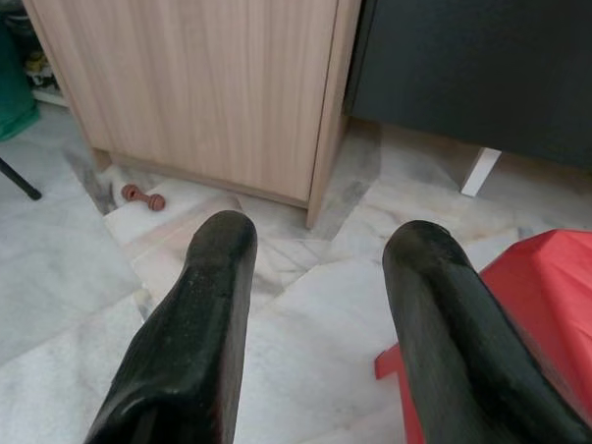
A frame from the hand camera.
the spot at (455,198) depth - 41.0 in
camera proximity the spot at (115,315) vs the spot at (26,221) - The spot at (115,315)
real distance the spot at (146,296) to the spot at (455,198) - 30.9 in
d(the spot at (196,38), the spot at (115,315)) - 20.9 in
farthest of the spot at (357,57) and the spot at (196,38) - The spot at (357,57)
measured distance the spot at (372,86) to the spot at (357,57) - 2.7 in
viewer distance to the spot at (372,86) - 31.9 in
